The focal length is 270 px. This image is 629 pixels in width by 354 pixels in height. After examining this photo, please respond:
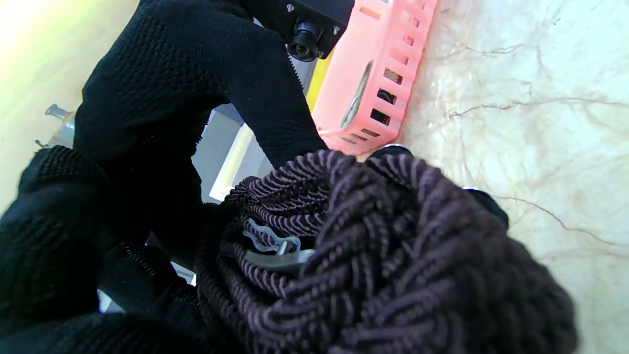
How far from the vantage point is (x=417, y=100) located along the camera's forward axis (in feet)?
0.914

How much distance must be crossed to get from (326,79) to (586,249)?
349 mm

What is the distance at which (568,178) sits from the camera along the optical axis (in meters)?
0.123

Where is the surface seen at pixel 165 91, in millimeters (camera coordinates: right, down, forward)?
(-52, -35, 99)

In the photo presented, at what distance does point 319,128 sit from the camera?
0.376 meters

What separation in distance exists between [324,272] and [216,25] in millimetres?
90

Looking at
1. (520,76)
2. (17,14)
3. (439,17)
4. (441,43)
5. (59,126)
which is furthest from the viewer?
(17,14)

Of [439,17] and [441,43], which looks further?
[439,17]

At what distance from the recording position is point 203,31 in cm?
9.3

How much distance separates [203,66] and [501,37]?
21.8cm

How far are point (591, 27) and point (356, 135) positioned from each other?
7.91 inches

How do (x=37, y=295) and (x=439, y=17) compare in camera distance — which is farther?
(x=439, y=17)

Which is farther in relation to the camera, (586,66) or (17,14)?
(17,14)

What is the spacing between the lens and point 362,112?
0.275 meters

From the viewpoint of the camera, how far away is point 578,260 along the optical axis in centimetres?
10.9

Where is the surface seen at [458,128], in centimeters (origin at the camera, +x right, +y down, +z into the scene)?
(11.6, -4.4, 20.6)

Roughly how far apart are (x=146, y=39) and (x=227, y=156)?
17.24 inches

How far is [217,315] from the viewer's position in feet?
0.236

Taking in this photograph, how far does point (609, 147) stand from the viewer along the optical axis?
11.2 cm

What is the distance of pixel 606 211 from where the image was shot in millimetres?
106

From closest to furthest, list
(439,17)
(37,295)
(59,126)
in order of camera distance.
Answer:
(37,295)
(439,17)
(59,126)

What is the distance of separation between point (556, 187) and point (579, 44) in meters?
0.081

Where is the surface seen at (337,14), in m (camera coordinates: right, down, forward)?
(0.017, -0.096, 0.150)
